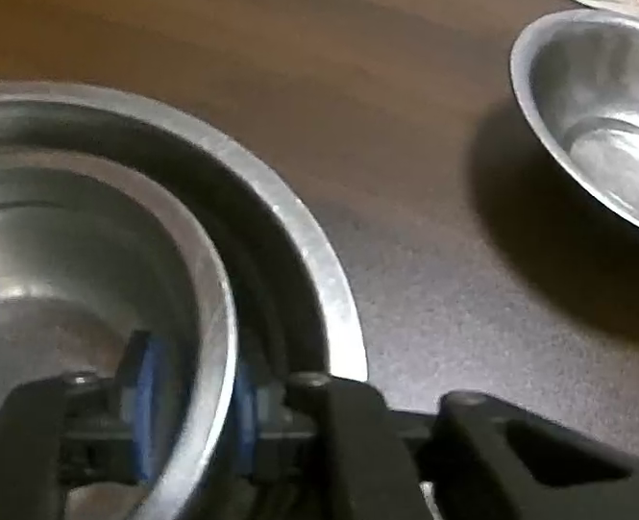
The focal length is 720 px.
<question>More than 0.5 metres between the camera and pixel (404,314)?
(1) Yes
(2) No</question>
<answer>(2) No</answer>
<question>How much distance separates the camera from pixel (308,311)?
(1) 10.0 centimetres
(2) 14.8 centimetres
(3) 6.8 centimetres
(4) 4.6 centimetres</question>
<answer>(2) 14.8 centimetres</answer>
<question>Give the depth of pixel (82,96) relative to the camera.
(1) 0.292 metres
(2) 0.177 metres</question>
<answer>(2) 0.177 metres</answer>
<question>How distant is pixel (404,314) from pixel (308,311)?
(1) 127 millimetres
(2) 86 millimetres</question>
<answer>(2) 86 millimetres</answer>
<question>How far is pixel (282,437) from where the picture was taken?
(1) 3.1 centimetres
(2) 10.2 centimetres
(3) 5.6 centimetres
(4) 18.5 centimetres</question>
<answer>(2) 10.2 centimetres</answer>
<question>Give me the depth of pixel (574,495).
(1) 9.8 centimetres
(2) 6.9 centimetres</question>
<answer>(2) 6.9 centimetres</answer>
